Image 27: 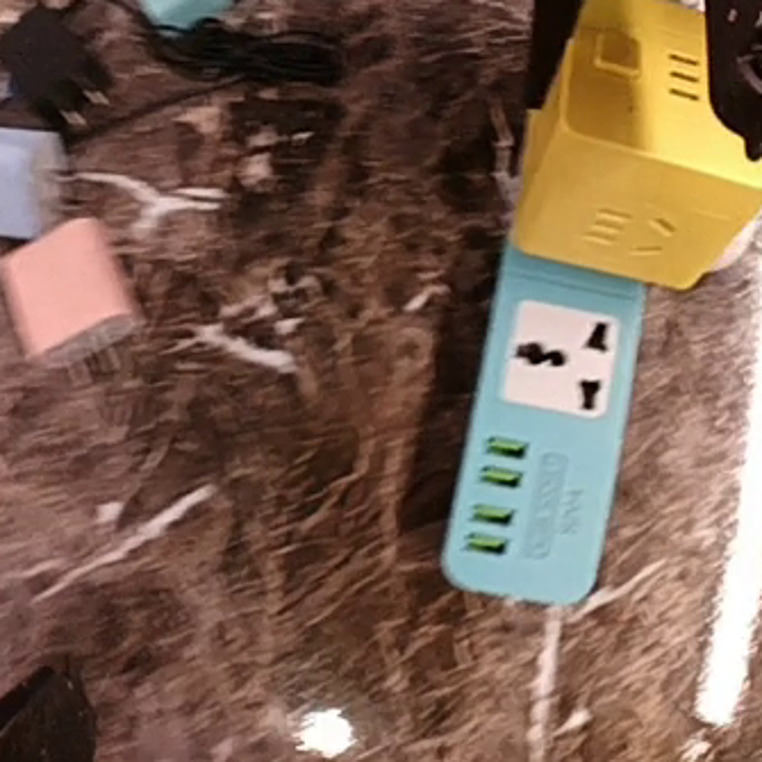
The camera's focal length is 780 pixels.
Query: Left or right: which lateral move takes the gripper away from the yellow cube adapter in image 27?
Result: left
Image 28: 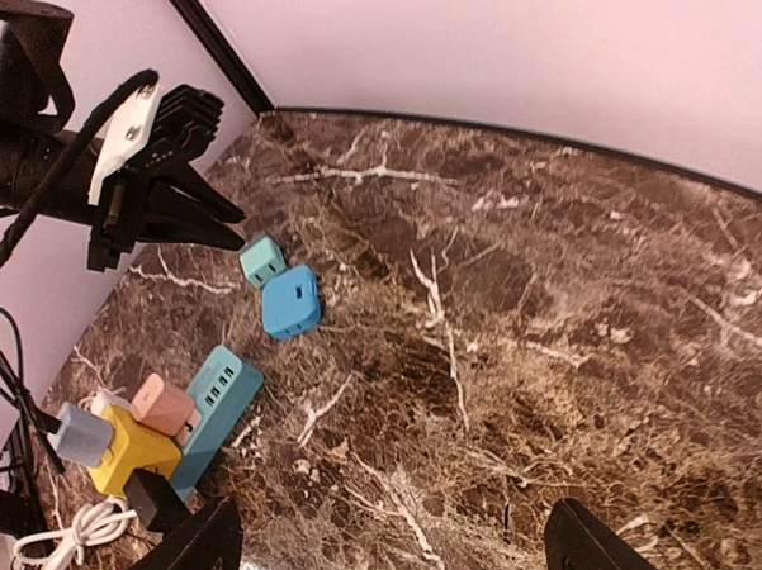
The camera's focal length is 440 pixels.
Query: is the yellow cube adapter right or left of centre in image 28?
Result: left
